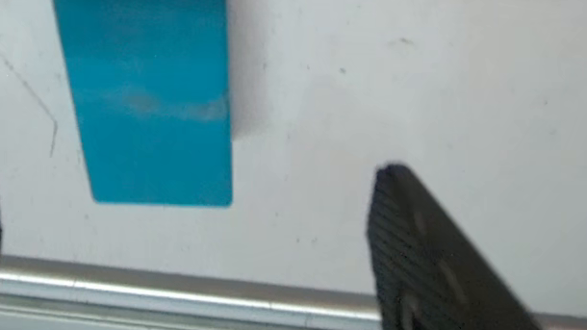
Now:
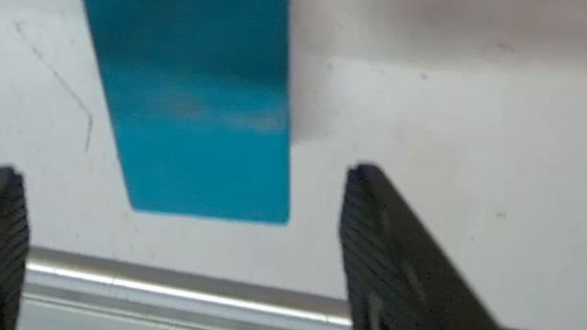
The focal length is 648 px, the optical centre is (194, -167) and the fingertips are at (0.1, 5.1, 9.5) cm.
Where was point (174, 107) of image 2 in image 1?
[134, 103]
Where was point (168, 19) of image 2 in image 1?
[129, 26]
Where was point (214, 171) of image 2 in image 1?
[168, 161]
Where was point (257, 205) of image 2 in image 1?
[206, 192]
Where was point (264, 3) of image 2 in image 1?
[208, 10]
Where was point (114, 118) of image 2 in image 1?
[79, 119]
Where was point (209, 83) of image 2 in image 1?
[163, 81]
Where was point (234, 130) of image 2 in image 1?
[185, 121]
